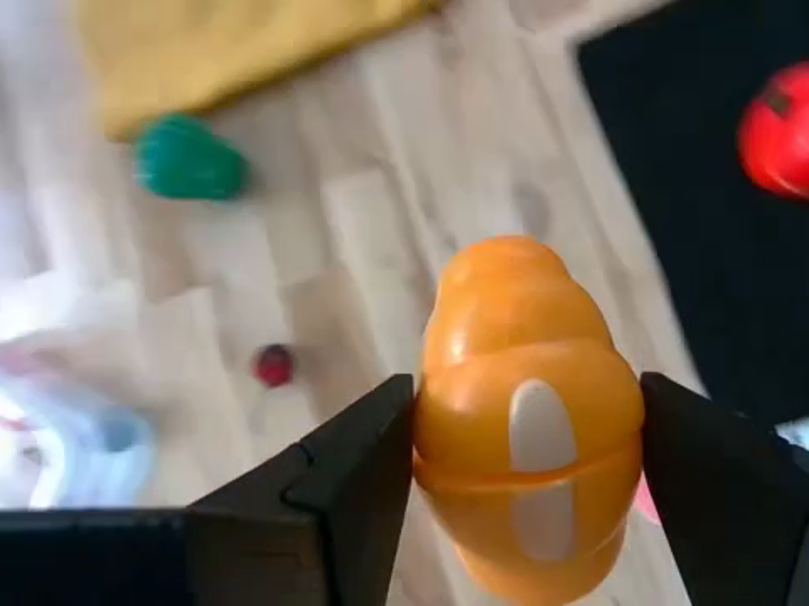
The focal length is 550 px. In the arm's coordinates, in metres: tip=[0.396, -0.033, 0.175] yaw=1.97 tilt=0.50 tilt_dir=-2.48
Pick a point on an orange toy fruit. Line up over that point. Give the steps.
Orange toy fruit: pixel (523, 419)
Going straight down, the gripper lands at: (535, 403)
Gap right in the image ≈ -0.001 m
Gap up in the image ≈ -0.002 m
Image right, in the arm's axes = (cos(yaw), sin(yaw)) = (cos(1.97), sin(1.97)) = (-0.389, 0.921)
Image up, in the arm's axes = (-sin(yaw), cos(yaw)) = (-0.921, -0.389)
Move = gap right × image right + gap up × image up = -0.001 × (-0.389, 0.921) + (-0.002) × (-0.921, -0.389) = (0.002, 0.000) m
Target = tip + move = (0.396, -0.033) + (0.002, 0.000) = (0.398, -0.033) m
Length of the move = √(0.002² + 0.000²) = 0.002 m
Already lined up (within 0.02 m)? 0.002 < 0.02, so yes
